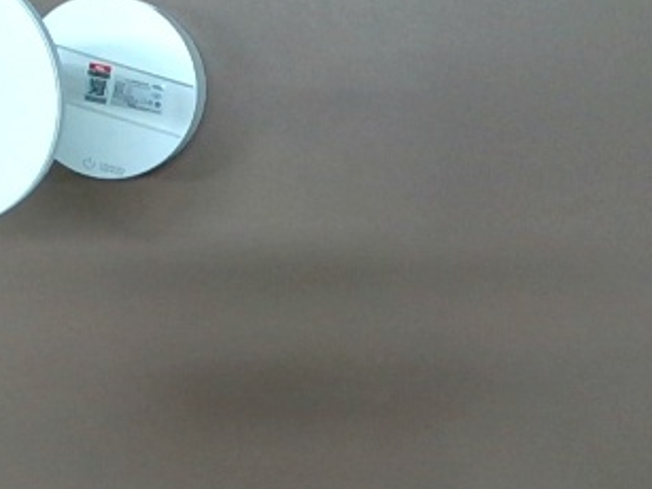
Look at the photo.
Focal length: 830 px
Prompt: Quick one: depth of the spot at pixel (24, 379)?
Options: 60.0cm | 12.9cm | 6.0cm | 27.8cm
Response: 60.0cm

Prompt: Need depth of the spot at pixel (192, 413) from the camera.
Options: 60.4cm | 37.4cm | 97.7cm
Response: 60.4cm

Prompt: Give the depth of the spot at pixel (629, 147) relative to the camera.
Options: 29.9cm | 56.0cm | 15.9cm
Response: 56.0cm

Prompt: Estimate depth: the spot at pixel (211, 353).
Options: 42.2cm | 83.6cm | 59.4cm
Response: 59.4cm

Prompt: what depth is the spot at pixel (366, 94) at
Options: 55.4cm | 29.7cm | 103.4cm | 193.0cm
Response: 55.4cm

